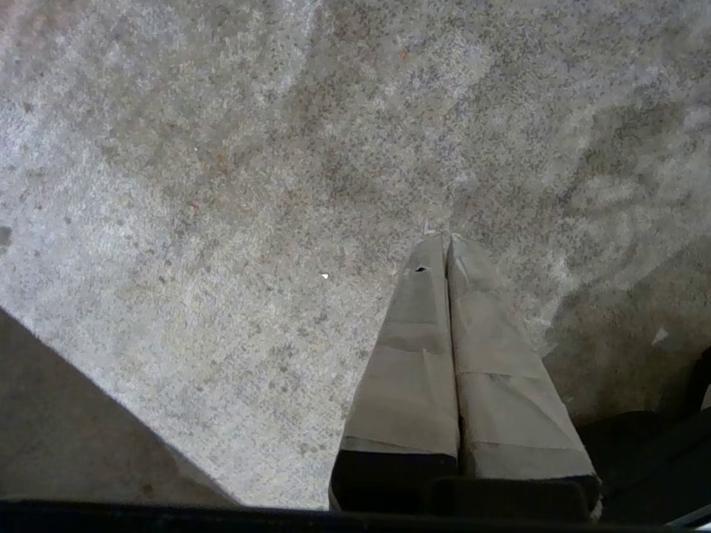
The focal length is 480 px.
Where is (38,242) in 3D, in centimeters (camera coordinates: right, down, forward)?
(-33.0, -2.5, 52.7)

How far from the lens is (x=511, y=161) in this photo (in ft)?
1.483

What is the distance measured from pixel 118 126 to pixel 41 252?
0.535 feet

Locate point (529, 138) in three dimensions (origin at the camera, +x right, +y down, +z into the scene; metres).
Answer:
(0.166, -0.123, 0.445)

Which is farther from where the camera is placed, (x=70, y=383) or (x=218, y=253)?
(x=70, y=383)

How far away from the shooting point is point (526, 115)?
0.440m

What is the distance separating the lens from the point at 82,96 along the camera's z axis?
484mm

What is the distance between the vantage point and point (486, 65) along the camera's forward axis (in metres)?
0.434

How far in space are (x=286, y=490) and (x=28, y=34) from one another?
543 mm

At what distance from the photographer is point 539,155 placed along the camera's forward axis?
448 millimetres

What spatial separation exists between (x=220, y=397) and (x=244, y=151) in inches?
10.81

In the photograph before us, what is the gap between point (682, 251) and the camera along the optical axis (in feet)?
1.490

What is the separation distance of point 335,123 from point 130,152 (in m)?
0.205

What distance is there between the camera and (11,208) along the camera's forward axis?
0.521 m

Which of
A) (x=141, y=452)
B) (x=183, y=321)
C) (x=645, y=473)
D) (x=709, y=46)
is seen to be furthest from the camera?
(x=141, y=452)

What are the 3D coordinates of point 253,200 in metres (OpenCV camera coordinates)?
(-0.101, -0.066, 0.490)

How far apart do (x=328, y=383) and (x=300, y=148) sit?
0.831 feet

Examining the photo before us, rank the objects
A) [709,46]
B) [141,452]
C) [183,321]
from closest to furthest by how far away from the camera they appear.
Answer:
1. [709,46]
2. [183,321]
3. [141,452]

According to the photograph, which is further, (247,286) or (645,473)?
(247,286)

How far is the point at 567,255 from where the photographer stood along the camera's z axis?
1.536 ft

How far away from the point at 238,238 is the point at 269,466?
0.273 m

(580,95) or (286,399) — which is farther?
(286,399)

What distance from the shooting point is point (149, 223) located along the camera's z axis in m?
0.508
